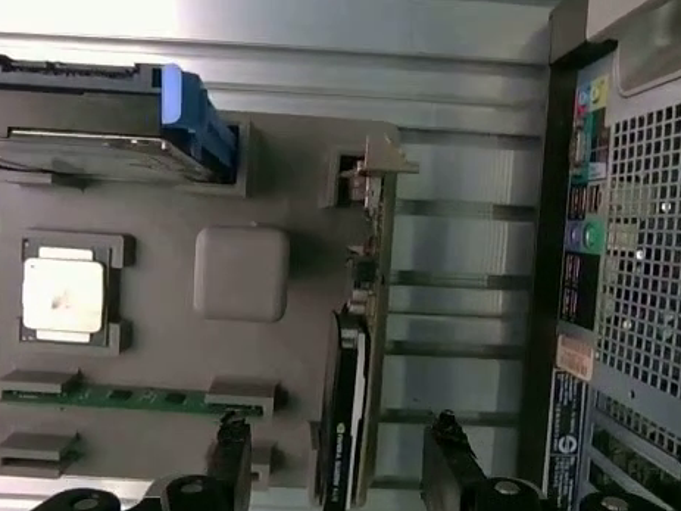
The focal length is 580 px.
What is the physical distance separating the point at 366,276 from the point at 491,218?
0.11 meters

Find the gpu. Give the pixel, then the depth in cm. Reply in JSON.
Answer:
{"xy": [350, 390], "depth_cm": 24.8}

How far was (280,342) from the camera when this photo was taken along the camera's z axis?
12.68 inches

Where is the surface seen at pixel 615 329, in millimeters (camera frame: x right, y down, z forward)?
(123, 33, 265)

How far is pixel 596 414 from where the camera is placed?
310 mm

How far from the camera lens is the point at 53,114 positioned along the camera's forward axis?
0.16m

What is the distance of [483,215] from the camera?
331 millimetres

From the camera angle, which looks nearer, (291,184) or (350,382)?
(350,382)

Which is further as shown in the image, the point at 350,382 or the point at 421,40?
the point at 421,40

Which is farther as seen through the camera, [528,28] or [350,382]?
[528,28]

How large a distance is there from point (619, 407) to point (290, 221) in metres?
0.18

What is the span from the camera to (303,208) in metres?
0.32

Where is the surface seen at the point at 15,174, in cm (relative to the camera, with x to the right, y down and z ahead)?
(-15.7, -3.9, 27.2)

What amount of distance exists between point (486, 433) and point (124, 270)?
22.5 cm

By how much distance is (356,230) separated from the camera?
1.053ft

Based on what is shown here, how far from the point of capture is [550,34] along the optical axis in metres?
0.31

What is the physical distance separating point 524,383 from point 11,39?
342 millimetres

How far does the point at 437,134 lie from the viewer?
32.7cm
